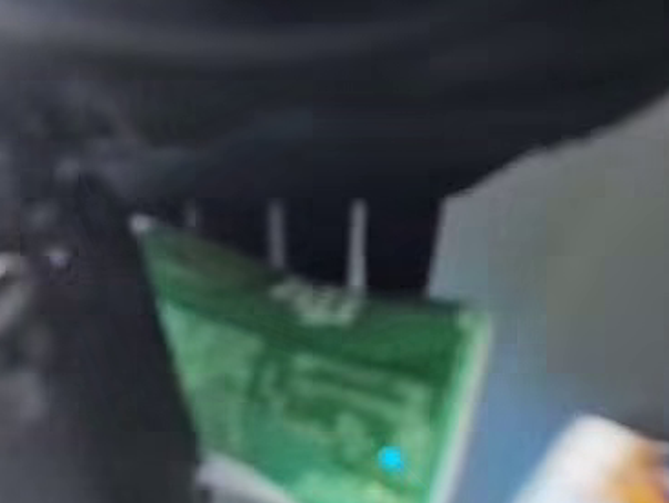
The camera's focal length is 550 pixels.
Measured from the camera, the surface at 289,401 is 8.3 centimeters away.
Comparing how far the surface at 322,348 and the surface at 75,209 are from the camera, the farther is the surface at 322,348.
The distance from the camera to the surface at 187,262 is 9.8 centimeters.
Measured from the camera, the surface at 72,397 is 5.9 centimeters away.
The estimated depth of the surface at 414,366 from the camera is 8.3 centimeters.
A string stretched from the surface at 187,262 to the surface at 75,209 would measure 3.8 centimeters.
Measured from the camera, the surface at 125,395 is 6.4 centimeters away.
